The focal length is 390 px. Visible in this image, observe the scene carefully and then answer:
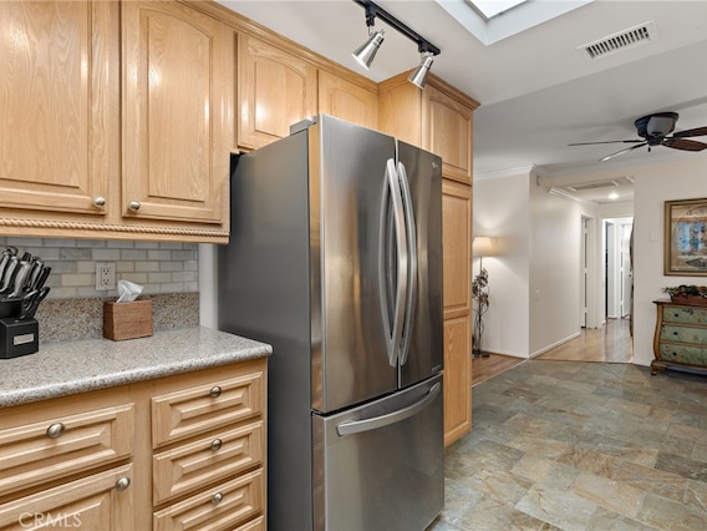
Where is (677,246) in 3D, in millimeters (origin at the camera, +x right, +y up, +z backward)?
(3767, 223, -4454)

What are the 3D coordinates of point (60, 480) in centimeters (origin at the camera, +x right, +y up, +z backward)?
(-81, -59, -110)

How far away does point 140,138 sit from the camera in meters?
1.50

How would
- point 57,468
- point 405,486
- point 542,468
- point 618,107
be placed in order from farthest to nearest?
point 618,107
point 542,468
point 405,486
point 57,468

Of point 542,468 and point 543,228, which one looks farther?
point 543,228

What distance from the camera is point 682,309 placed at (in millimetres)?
4249

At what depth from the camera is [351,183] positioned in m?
1.47

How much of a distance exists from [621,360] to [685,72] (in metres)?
3.63

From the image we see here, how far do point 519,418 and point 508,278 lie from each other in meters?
2.47

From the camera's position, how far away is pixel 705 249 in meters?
4.29

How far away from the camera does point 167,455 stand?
129 centimetres

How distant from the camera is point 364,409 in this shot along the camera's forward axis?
1.51 meters

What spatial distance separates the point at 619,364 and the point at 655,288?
102cm

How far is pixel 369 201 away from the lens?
152 cm

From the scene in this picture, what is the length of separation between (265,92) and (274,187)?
1.90 ft

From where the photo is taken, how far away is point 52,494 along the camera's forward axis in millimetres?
1084

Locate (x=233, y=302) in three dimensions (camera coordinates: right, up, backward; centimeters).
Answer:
(-57, -18, -188)

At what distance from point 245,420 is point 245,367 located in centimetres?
20

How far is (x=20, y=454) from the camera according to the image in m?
1.04

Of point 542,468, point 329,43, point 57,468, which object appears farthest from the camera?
point 542,468

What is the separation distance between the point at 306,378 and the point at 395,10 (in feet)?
5.23

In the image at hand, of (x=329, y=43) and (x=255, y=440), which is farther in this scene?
(x=329, y=43)

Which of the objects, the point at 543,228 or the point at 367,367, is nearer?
the point at 367,367
